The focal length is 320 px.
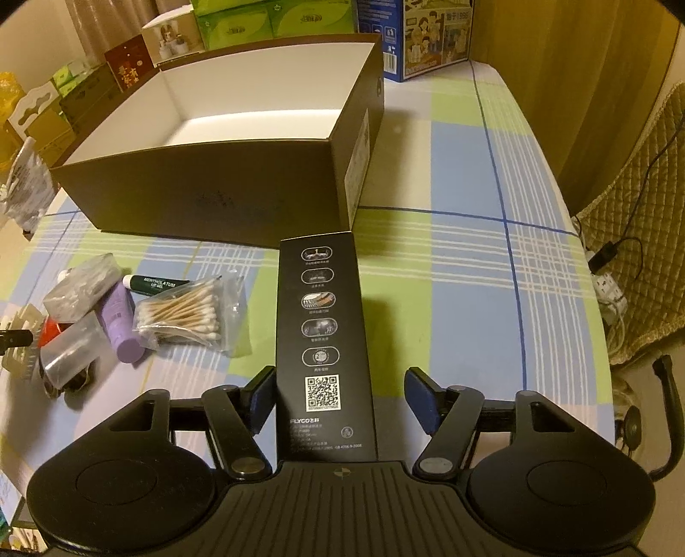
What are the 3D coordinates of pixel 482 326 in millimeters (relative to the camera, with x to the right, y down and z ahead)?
(108, 25, 229)

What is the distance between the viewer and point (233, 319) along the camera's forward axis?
0.250 m

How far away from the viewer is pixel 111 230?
0.319 meters

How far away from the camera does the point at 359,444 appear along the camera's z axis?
0.100 meters

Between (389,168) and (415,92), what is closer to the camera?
(389,168)

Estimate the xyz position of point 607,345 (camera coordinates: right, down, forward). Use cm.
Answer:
(54.2, 10.5, 47.7)

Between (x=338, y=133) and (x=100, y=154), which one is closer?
(x=338, y=133)

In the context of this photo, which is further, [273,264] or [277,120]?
[277,120]

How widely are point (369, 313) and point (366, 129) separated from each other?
168 mm

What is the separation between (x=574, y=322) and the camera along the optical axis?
21.9cm

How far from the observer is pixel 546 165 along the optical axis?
316 millimetres

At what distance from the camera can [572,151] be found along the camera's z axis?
1.989 feet

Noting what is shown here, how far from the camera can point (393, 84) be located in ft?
1.413

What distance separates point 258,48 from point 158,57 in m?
0.299

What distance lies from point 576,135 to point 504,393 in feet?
2.487

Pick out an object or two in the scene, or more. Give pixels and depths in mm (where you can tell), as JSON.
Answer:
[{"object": "chair", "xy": [638, 214]}, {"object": "black FLYCO carton", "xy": [321, 325], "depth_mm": 128}, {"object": "big brown box", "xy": [223, 197], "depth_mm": 230}]

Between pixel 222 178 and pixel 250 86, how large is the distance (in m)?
0.265

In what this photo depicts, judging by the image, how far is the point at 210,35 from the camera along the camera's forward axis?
0.381 metres
